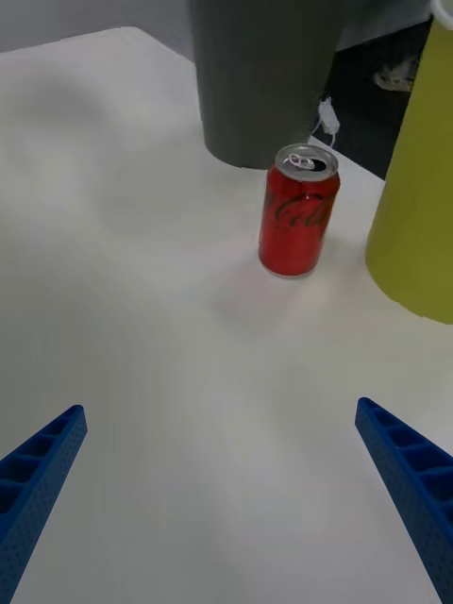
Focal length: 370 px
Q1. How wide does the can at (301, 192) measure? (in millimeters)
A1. 62 mm

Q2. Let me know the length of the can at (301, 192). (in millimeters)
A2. 126 mm

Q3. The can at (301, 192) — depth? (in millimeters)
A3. 309 mm

